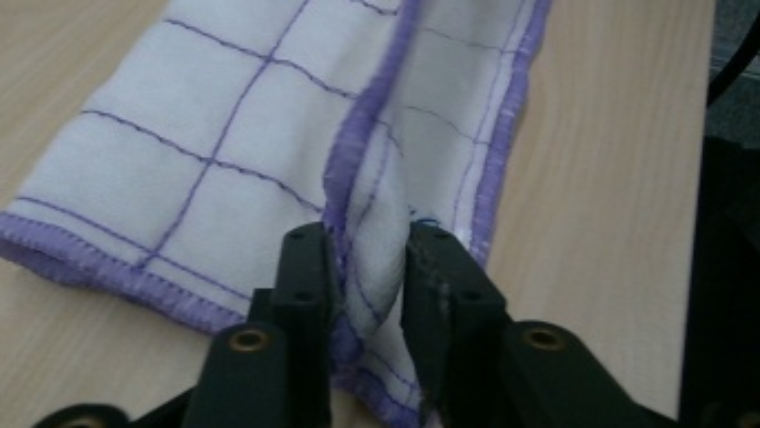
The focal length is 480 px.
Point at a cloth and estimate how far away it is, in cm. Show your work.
Location: (309, 100)
Edge pixels: (134, 48), (495, 207)
Size in pixels = sqrt((495 - 134)^2 + (207 - 48)^2) = 394 px
True size ≈ 13.5 cm
Depth = focal length * true size / size in pixels = 480 * 13.5 / 394 = 16.4 cm
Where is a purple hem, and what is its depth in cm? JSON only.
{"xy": [488, 187], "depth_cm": 14.5}
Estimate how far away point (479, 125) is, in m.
0.158
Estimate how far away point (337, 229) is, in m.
0.101
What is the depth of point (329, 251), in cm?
9.6
